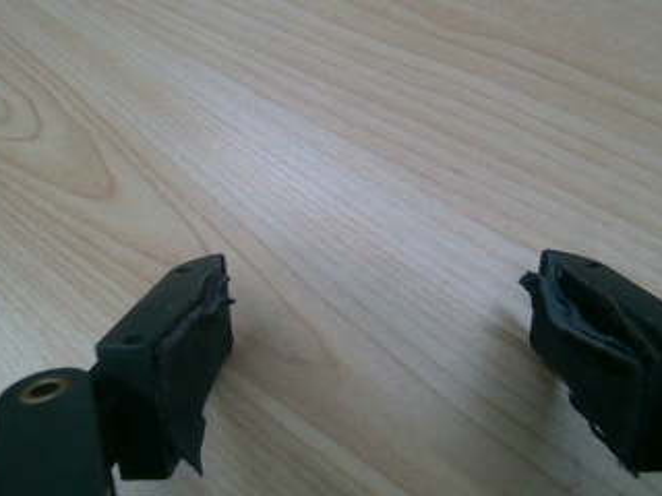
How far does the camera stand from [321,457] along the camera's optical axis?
9.4 cm

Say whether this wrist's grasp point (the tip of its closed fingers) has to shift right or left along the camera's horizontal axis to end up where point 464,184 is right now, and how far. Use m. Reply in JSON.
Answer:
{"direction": "right", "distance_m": 0.026}

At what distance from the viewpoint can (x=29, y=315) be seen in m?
0.11

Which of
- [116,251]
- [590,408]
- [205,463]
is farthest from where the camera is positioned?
[116,251]

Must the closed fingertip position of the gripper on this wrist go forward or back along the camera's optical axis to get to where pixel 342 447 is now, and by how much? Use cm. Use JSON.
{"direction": "back", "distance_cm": 1.8}

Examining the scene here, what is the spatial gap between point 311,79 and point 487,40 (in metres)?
0.07

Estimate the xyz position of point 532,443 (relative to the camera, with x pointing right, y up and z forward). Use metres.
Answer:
(0.043, -0.042, 0.094)

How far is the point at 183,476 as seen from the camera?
0.09 m

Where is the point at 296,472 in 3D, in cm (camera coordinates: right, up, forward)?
(-0.7, -4.7, 9.3)

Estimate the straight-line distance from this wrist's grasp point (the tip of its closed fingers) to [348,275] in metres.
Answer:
0.008

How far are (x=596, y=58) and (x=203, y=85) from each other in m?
0.14

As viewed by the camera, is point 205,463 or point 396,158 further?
point 396,158

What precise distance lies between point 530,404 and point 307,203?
7.5 cm

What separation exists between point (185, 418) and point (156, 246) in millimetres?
60

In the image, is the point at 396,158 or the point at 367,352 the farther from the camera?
the point at 396,158

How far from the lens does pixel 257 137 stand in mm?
139

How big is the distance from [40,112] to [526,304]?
0.16 m

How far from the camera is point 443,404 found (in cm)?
9.9

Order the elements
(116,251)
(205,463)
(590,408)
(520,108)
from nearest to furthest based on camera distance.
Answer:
(590,408) → (205,463) → (116,251) → (520,108)

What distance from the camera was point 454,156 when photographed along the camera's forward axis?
0.437 feet

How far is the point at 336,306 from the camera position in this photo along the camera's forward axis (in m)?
0.11

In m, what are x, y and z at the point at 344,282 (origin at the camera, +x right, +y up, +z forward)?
(0.003, -0.009, 0.113)

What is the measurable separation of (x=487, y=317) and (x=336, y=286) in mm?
38

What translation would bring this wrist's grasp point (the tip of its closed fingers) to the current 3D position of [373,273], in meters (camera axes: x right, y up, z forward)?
(-0.001, 0.000, 0.002)

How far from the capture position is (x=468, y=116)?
0.14m

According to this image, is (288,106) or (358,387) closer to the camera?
(358,387)

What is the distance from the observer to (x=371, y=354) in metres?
0.10
